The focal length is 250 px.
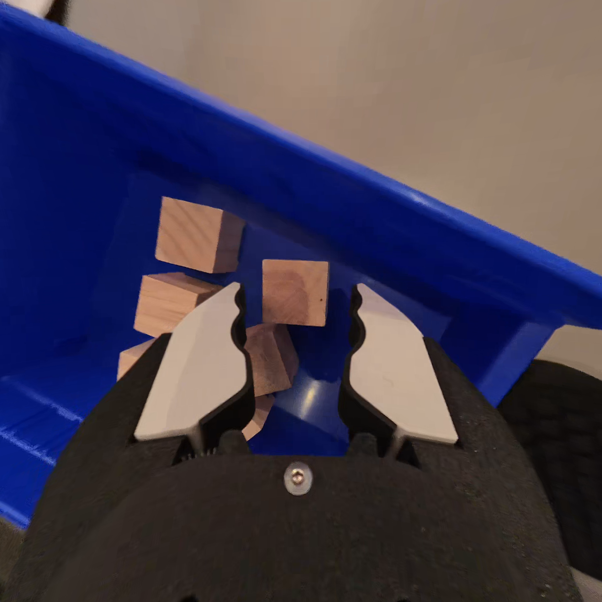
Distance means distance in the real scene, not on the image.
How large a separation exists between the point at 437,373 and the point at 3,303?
0.234 metres

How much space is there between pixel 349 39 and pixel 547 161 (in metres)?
0.145

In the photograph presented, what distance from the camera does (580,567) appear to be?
176mm

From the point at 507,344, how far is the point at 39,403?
0.983 feet

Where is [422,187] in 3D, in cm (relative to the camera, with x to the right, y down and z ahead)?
(8.1, -7.6, 16.8)

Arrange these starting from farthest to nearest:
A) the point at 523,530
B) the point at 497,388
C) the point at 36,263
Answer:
the point at 36,263 > the point at 497,388 > the point at 523,530

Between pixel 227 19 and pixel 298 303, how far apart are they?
0.642ft

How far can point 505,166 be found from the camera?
0.159 meters

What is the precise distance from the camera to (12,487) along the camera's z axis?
0.451ft

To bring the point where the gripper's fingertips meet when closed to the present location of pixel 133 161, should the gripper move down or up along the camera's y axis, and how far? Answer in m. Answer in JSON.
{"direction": "up", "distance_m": 0.095}

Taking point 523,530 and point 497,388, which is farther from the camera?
point 497,388

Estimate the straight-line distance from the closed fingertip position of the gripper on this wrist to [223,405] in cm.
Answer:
8.8

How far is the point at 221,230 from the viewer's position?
5.92 inches

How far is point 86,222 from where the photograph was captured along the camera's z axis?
0.577 ft

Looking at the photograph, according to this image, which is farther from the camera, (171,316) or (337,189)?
(171,316)

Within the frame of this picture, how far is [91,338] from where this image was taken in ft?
0.711

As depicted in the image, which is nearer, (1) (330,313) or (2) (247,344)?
(2) (247,344)

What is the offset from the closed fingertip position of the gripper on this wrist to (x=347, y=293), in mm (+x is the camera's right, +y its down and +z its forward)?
(35, 2, 40)

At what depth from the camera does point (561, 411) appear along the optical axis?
0.531ft

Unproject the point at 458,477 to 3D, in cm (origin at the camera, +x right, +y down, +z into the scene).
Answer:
(3.4, 3.7, 5.4)

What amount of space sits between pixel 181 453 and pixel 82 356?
0.747 ft

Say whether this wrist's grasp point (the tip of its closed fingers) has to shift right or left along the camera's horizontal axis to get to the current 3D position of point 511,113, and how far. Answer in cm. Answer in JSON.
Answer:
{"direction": "right", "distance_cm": 13.0}

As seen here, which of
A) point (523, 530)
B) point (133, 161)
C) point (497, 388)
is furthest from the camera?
point (133, 161)

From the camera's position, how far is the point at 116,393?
0.069 meters

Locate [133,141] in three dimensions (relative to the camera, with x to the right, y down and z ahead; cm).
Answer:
(-11.8, -11.2, 17.7)

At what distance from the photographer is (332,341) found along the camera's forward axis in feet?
0.628

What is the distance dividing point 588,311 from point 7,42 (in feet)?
0.838
